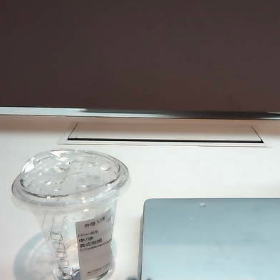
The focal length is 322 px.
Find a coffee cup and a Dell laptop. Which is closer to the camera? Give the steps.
Coffee cup: pixel (73, 217), depth ≈ 24.8 cm
Dell laptop: pixel (273, 257), depth ≈ 31.5 cm
Comparison: 24.8 < 31.5
Answer: coffee cup
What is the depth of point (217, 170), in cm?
51.7
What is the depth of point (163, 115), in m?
0.73
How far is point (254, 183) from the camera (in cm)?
48.5
